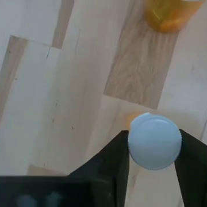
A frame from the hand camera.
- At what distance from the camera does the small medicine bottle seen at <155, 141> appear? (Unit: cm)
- 8.6cm
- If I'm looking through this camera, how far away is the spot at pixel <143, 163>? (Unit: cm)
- 8.7cm
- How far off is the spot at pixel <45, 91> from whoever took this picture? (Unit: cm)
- 16.3cm
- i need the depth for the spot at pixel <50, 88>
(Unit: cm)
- 16.2cm
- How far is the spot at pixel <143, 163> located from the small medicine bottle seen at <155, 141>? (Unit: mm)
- 12mm
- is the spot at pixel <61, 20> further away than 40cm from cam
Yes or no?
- no
